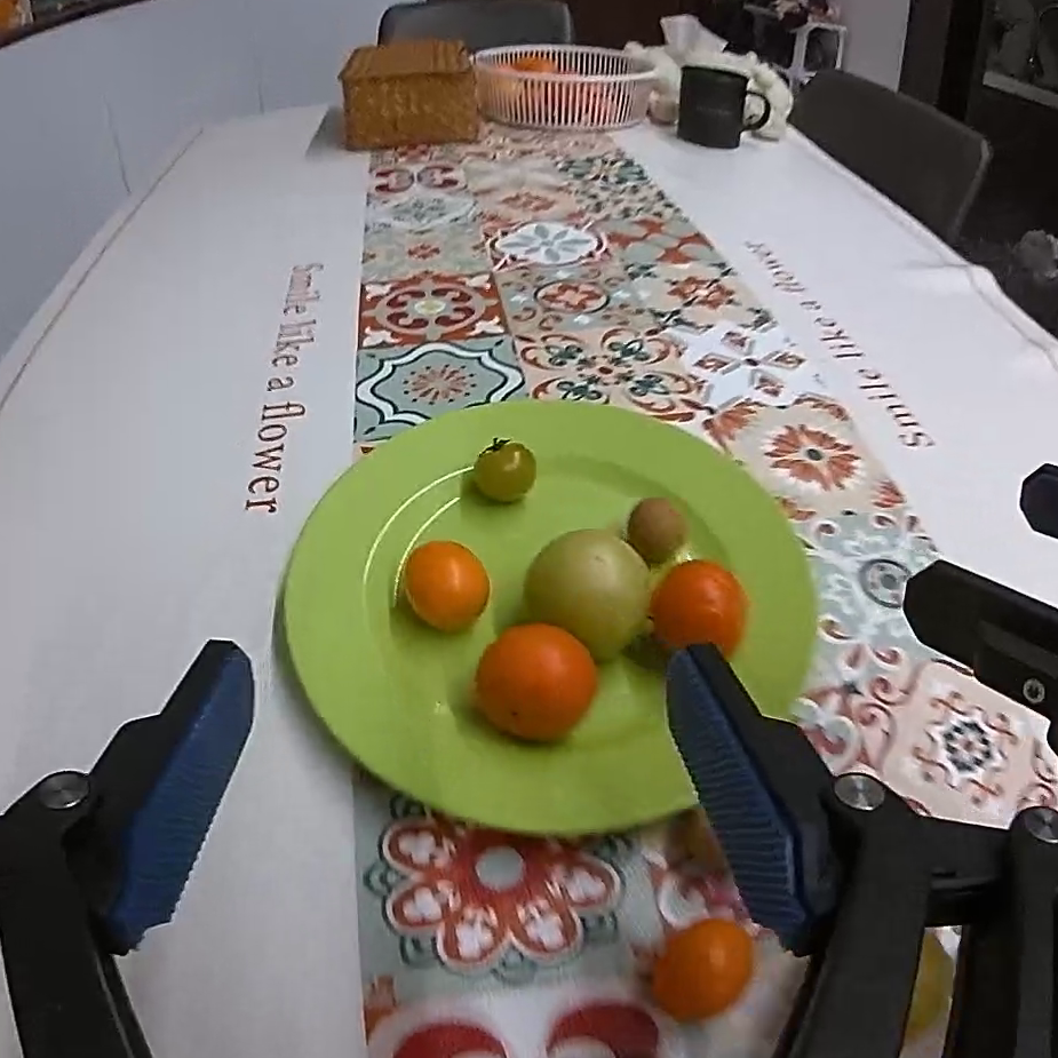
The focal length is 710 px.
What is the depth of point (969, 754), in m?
0.217
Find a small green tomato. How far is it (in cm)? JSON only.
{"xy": [506, 469], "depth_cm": 31.5}
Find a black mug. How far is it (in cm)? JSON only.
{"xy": [714, 106], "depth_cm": 72.6}
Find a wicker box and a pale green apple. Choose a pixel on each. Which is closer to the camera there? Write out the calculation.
Wicker box: at (408, 94), depth ≈ 72.2 cm
Pale green apple: at (588, 591), depth ≈ 24.5 cm
Depths: 24.5 < 72.2
Answer: pale green apple
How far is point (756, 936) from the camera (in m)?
0.183
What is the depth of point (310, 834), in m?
0.221
